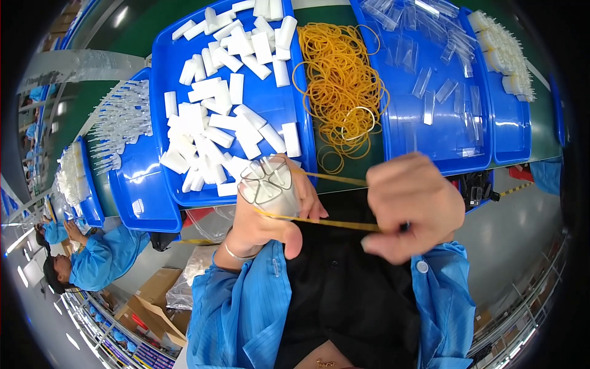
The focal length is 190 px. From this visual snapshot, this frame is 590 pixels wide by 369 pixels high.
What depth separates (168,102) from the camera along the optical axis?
239mm

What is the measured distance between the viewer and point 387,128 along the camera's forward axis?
0.698 ft

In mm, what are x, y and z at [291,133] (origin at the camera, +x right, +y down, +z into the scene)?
(5, -72, 236)

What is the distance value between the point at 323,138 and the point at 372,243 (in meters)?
0.172

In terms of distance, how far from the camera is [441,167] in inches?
8.72

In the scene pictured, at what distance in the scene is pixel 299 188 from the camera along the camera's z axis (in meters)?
0.166

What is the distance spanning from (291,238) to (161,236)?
0.802m

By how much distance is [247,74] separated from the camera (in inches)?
8.94

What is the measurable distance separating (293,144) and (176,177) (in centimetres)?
20.7

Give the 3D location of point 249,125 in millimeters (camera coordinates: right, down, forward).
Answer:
(-51, -83, 236)

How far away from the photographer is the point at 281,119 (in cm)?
24.6

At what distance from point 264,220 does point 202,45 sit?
289 mm

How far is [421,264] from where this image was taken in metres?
0.192

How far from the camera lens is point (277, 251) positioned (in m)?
0.219

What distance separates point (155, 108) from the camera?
23.6 cm

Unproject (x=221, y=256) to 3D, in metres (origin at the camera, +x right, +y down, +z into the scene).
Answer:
(-0.117, 0.119, 0.304)
